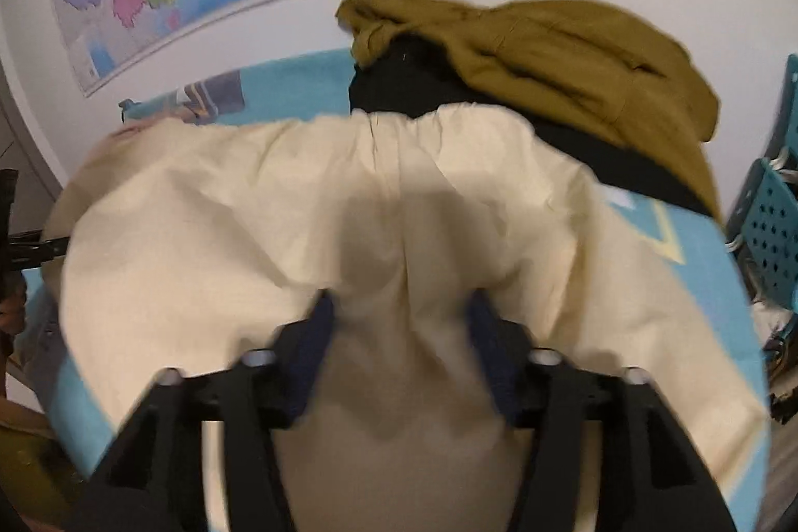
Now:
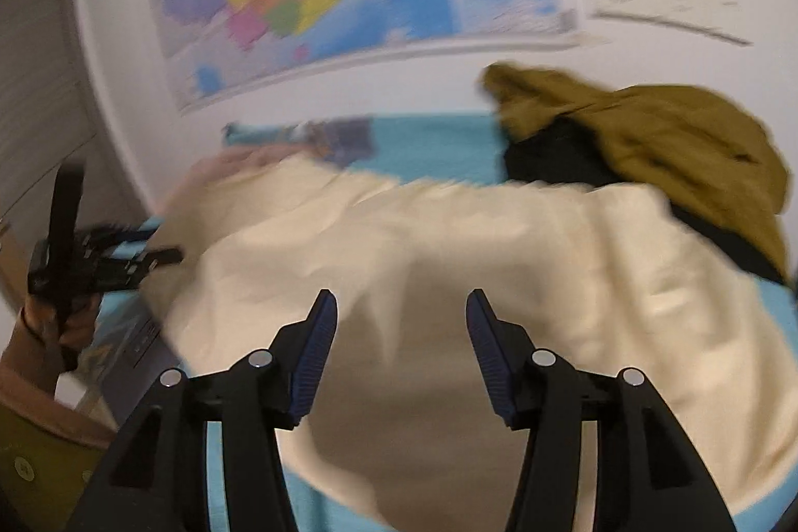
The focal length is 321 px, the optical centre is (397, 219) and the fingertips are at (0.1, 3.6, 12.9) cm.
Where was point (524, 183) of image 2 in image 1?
[368, 111]
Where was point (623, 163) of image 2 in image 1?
[477, 77]
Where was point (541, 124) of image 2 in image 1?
[385, 47]
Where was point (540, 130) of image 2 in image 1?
[384, 52]
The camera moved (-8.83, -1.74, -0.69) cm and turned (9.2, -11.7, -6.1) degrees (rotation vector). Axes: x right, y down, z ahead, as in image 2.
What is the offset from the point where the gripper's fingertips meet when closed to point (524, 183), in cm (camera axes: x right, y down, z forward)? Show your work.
In image 1: (368, 111)
Lens distortion: too large to triangulate
Depth by eye ≈ 29.6 cm
Right of the camera ≈ 12.4 cm
Down from the camera ≈ -3.5 cm
Offset = (right, down, depth) - fingertips = (12.4, -3.5, 29.6) - (0.1, 3.6, 12.9) = (12.3, -7.1, 16.7) cm
If I closed now, would that point be between the fingertips? no
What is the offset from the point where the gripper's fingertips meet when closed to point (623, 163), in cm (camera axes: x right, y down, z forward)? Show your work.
In image 1: (477, 77)
Lens distortion: too large to triangulate
Depth by eye ≈ 24.4 cm
Right of the camera ≈ 21.2 cm
Down from the camera ≈ -5.3 cm
Offset = (right, down, depth) - fingertips = (21.2, -5.3, 24.4) - (0.1, 3.6, 12.9) = (21.1, -8.9, 11.5) cm
If I closed now, would that point be between the fingertips? no
